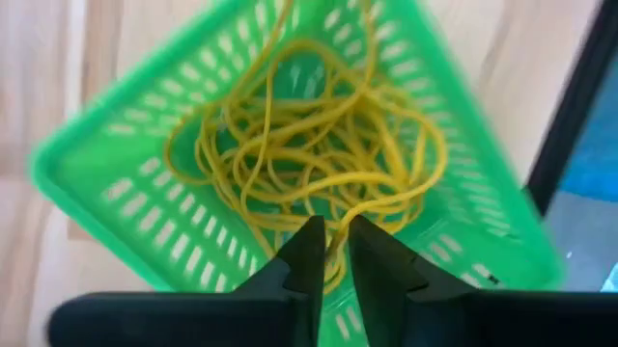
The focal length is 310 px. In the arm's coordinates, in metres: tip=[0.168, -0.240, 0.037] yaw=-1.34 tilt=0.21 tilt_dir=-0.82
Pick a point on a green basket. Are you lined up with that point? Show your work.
Green basket: at (126, 165)
Where the gripper would land: (319, 199)
Error right in the image ≈ -0.073 m
Error up in the image ≈ 0.022 m
Image right, in the arm's axes = (cos(yaw), sin(yaw)) = (cos(-1.34), sin(-1.34)) = (0.229, -0.973)
Image up, in the arm's axes = (-sin(yaw), cos(yaw)) = (0.973, 0.229)
Move = error right * image right + error up * image up = -0.073 * (0.229, -0.973) + 0.022 * (0.973, 0.229) = (0.005, 0.076) m
New position = tip + move = (0.168, -0.240) + (0.005, 0.076) = (0.173, -0.164) m
Distance to move = sqrt(0.005^2 + 0.076^2) = 0.076 m
Lined up (within 0.02 m)? 0.076 >= 0.02, so no
